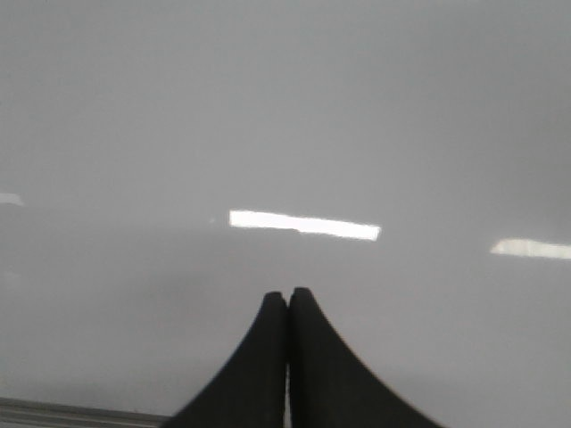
the point at column 261, row 376 camera depth: 7.5 centimeters
distance camera to the point at column 363, row 369: 7.8 centimeters
more remote of the point at column 277, row 343 and the point at column 360, row 403: The point at column 277, row 343
direct distance the point at column 363, row 369–the point at column 290, row 338: 2.1 centimeters
larger camera distance the point at column 182, row 354 or the point at column 290, row 338: The point at column 182, row 354
the point at column 352, row 376 camera range: 7.5 centimeters
